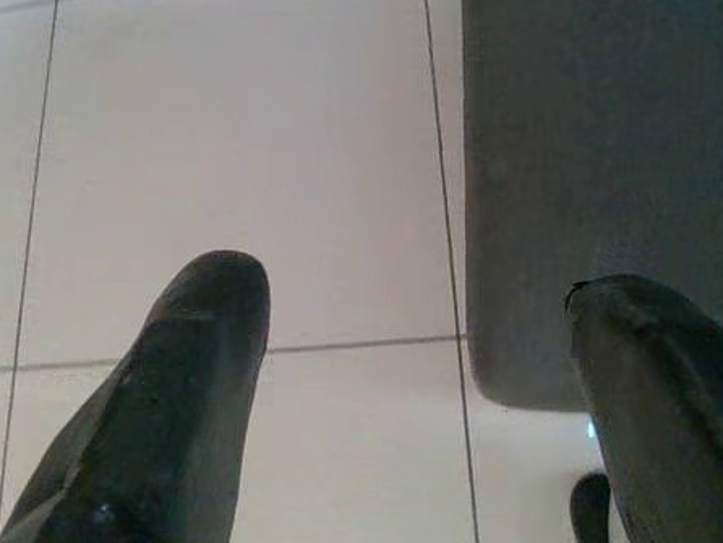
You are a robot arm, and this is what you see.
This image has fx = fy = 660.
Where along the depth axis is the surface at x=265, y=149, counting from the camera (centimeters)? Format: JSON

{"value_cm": 87.2}

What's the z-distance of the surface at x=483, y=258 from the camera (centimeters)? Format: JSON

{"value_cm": 41.1}

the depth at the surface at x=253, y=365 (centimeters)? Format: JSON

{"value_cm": 9.4}

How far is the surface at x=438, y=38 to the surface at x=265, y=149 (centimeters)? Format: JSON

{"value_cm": 27.9}

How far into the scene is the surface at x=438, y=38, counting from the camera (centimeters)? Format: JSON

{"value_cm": 86.0}

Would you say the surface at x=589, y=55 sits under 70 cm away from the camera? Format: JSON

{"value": true}

